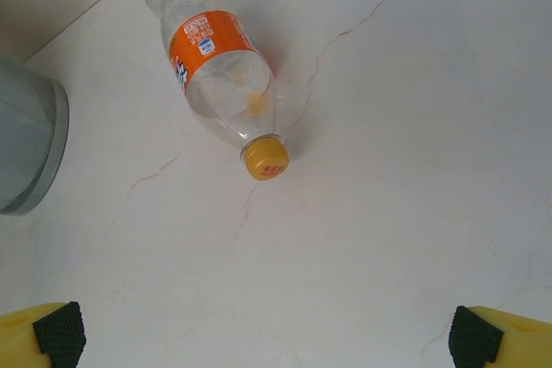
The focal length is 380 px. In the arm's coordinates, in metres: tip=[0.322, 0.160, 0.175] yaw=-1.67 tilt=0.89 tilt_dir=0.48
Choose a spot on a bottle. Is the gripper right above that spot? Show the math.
Bottle: pixel (226, 79)
Going straight down, the gripper lands at: (418, 300)
Offset right in the image ~ -0.104 m
Offset up in the image ~ 0.151 m
Image right, in the arm's axes = (cos(yaw), sin(yaw)) = (cos(-1.67), sin(-1.67)) = (-0.099, -0.995)
Image up, in the arm's axes = (-sin(yaw), cos(yaw)) = (0.995, -0.099)
Move = offset right * image right + offset up * image up = -0.104 * (-0.099, -0.995) + 0.151 * (0.995, -0.099) = (0.161, 0.089) m
Goal = tip + move = (0.322, 0.160) + (0.161, 0.089) = (0.483, 0.249) m
Length of the move = sqrt(0.161**2 + 0.089**2) = 0.184 m
Lined up (within 0.02 m)? 0.184 >= 0.02, so no
